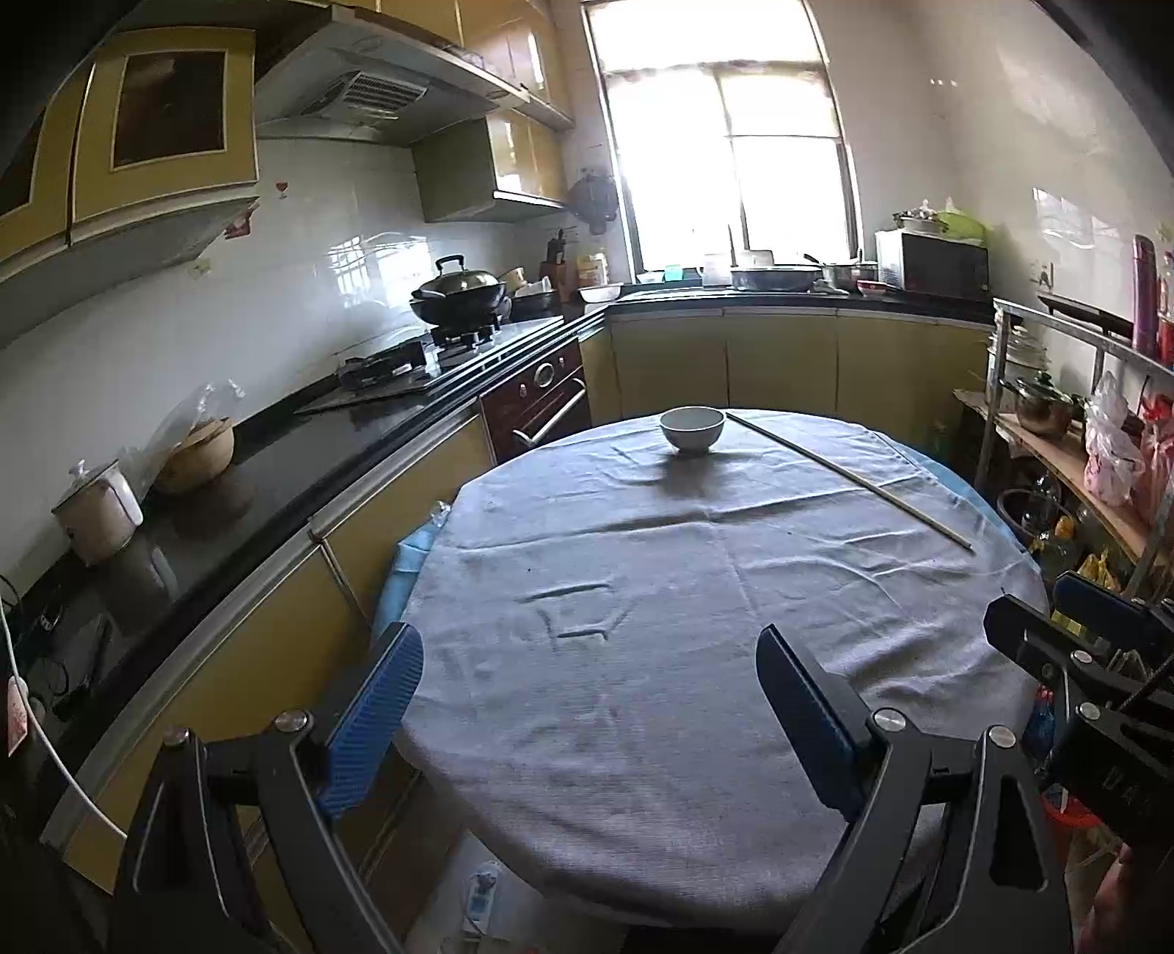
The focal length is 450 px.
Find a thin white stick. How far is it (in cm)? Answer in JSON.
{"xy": [743, 422], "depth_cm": 83.6}
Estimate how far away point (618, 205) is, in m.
1.794
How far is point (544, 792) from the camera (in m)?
0.294
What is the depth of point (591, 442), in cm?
86.7
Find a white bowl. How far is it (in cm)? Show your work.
Location: (690, 428)
Endpoints: (662, 429), (722, 429)
Apparent span = 722 - 662 = 60 px
Physical span ≈ 10.0 cm
Distance = focal length × physical span / apparent span = 450 × 10.0 / 60 = 75.0 cm
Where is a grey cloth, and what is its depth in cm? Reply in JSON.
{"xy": [601, 584], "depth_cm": 50.3}
